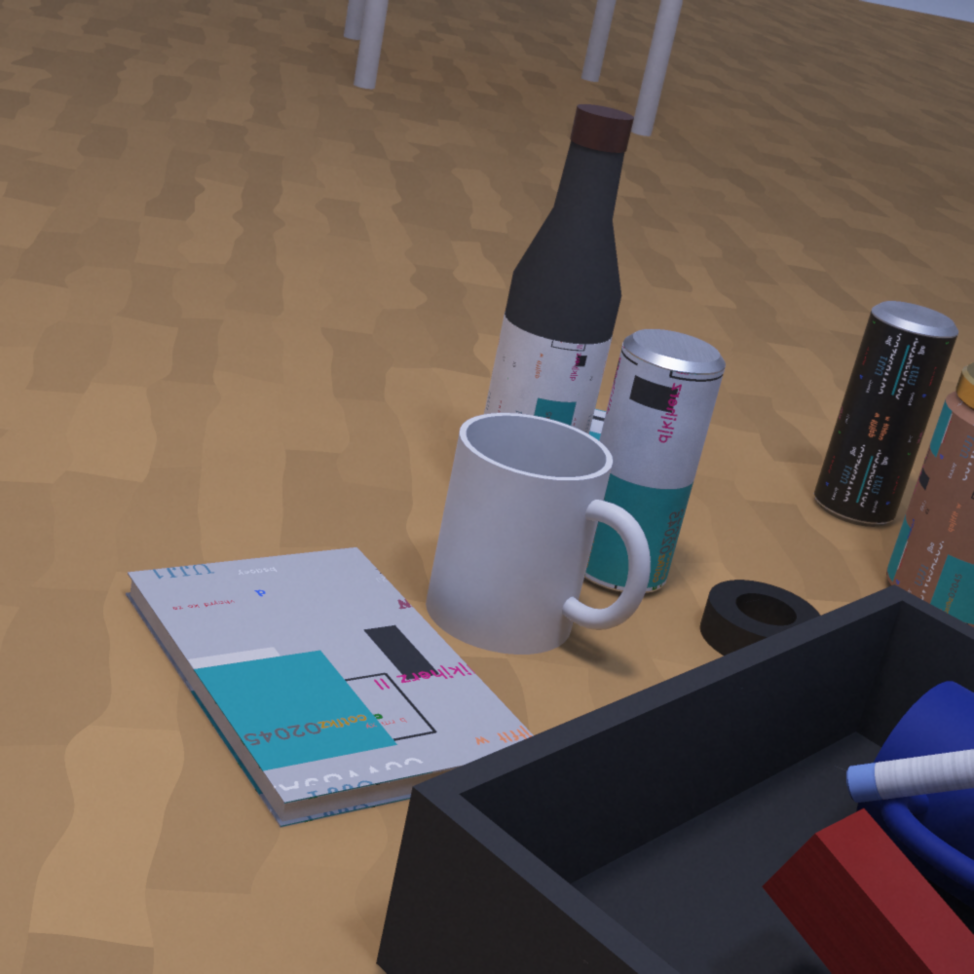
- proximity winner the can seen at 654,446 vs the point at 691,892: The point at 691,892.
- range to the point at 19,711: 593 mm.
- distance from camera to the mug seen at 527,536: 678 mm.
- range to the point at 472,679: 656 mm.
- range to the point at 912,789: 546 mm.
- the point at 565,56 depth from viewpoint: 2527 mm.
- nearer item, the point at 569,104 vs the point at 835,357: The point at 835,357.
